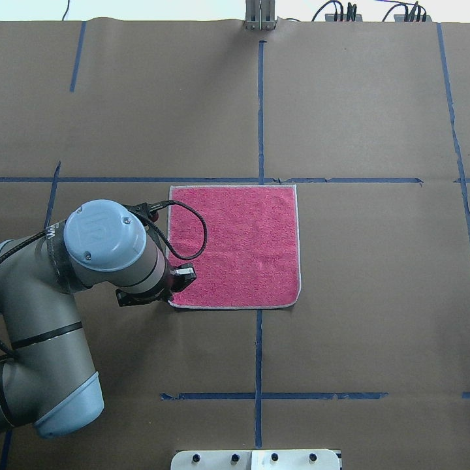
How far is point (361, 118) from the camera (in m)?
0.947
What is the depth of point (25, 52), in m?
1.001
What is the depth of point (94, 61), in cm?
98.6
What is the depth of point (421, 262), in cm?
84.0
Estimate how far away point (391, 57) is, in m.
1.009
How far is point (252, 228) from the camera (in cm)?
85.4
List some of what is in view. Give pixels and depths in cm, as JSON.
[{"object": "aluminium profile post", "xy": [259, 15], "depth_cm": 99.2}]
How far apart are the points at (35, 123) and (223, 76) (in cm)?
40.0
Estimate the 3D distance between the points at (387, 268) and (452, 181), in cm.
23.0
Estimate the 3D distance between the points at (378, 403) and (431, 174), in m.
0.447
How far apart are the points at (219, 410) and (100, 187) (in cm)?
47.4
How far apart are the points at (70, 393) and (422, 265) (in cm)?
61.2
